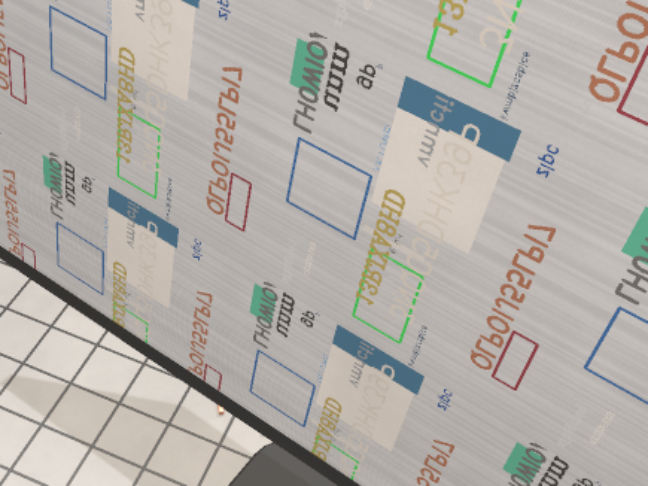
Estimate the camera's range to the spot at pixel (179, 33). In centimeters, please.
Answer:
about 31.4 cm
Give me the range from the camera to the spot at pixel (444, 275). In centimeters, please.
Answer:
about 30.9 cm
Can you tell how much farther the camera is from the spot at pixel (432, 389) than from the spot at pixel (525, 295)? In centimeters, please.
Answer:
about 4.7 cm
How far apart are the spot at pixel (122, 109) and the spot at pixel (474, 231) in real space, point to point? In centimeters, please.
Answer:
about 14.4 cm
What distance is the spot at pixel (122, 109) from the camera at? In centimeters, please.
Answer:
about 35.2 cm
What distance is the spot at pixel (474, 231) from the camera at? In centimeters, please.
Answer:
about 29.3 cm
